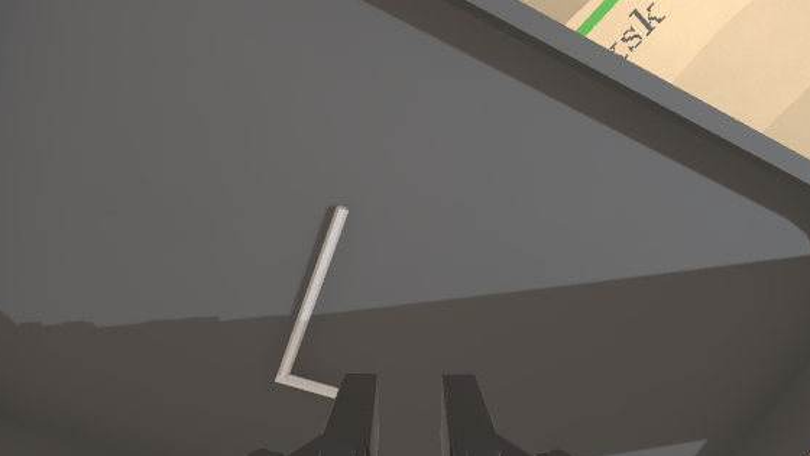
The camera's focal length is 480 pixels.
How far is the tray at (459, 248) from the end of the gripper fingers, in centimetres? Number only. 5.7
How far is the hex key from the end of the gripper fingers, in centimetres? Number only. 5.5
How far is pixel (395, 115) from the end of the gripper fingers, in centimetres? Number only. 8.6
How far is pixel (454, 139) from the end of the gripper fingers, in centimetres? Number only. 8.1
